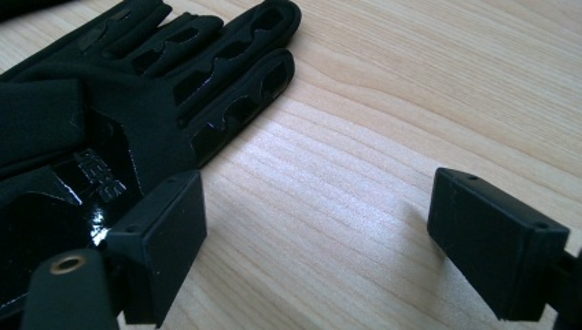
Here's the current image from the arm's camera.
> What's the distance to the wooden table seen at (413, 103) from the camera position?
Roughly 13.4 cm
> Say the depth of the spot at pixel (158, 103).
Roughly 11.7 cm
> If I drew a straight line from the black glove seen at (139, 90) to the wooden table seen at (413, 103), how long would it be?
Roughly 11.7 cm
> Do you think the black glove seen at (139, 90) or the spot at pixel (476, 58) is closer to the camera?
The black glove seen at (139, 90)
